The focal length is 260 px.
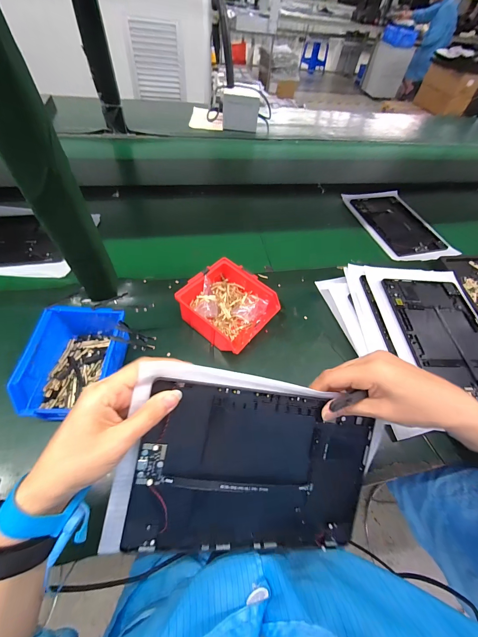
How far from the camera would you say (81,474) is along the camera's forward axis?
18.6cm

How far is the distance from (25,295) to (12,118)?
1.034 feet

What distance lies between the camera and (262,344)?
0.436 m

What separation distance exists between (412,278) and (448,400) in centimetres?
36.6

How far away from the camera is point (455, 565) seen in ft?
1.697

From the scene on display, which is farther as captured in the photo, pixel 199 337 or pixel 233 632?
pixel 199 337

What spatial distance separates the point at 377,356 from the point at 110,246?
45.8 centimetres

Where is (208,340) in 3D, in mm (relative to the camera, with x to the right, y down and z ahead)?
(-53, 37, 434)

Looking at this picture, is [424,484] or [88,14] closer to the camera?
[424,484]

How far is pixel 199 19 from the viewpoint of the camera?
181.8 centimetres

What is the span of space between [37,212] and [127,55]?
2.596 metres

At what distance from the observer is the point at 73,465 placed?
0.184 metres

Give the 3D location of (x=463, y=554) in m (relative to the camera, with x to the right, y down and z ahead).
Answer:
(0.437, 0.460, 0.496)

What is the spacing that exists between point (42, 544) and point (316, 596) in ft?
0.736

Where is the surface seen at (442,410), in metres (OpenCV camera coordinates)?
(0.171, 0.077, 0.214)

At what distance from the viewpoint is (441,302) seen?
476mm

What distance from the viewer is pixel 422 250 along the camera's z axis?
633mm

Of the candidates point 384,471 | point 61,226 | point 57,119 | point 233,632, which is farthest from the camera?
point 57,119

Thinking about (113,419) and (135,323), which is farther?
(135,323)

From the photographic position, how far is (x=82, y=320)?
1.350 feet

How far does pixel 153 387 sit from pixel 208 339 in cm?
21.1

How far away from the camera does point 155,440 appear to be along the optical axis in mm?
226

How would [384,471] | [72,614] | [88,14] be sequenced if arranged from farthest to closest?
[72,614]
[88,14]
[384,471]
